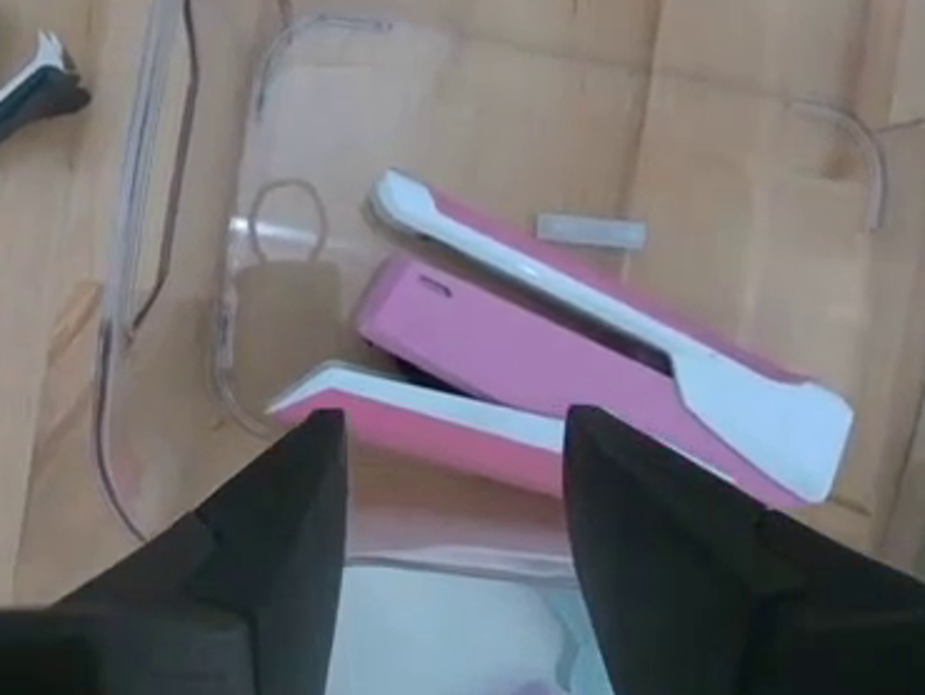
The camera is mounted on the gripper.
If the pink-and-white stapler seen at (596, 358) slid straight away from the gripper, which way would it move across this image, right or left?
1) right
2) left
1) right
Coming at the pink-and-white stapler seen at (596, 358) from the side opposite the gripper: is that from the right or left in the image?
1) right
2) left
1) right
